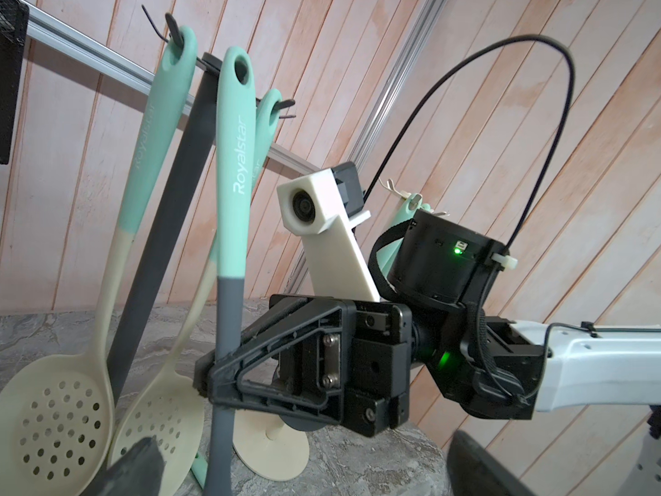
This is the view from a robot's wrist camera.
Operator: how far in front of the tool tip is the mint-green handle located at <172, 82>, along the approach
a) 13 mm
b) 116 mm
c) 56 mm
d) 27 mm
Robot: b
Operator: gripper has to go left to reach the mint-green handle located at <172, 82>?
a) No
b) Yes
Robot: b
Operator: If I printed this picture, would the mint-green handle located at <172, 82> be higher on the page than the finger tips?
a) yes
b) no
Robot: a
